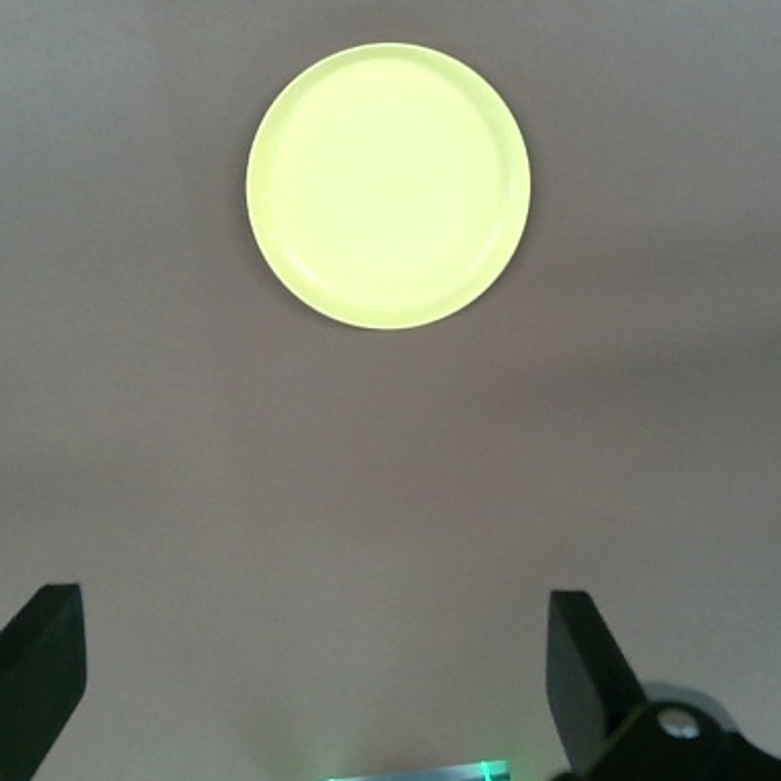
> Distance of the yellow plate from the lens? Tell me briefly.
The camera is 0.524 m from the yellow plate.
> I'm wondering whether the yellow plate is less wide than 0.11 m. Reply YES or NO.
NO
